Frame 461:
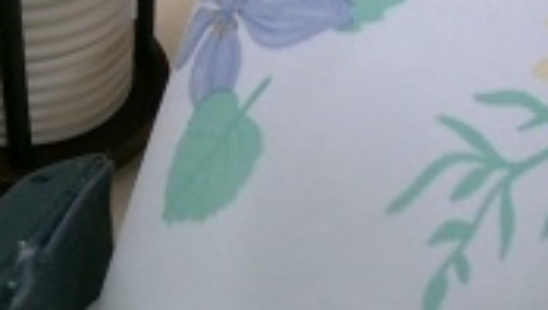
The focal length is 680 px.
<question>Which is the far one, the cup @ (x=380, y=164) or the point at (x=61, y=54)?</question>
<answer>point at (x=61, y=54)</answer>
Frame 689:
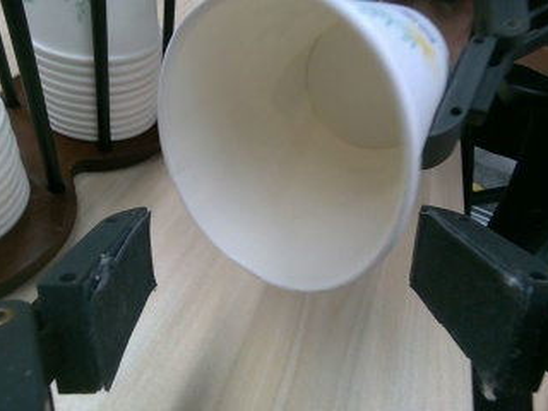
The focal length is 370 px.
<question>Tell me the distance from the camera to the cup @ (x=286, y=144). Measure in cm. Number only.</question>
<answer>14.1</answer>
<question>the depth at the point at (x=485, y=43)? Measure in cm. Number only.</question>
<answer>11.9</answer>
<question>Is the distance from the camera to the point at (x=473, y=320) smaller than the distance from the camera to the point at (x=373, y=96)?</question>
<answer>Yes</answer>
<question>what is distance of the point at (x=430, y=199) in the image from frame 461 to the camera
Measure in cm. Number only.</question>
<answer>5.8</answer>
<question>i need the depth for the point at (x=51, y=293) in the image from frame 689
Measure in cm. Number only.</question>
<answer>6.0</answer>
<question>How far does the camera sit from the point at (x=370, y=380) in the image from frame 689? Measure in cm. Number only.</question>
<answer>17.1</answer>
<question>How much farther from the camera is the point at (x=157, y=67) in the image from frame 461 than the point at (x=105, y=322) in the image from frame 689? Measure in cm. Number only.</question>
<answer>18.0</answer>
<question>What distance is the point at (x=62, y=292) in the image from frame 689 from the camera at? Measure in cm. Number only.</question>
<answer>6.0</answer>
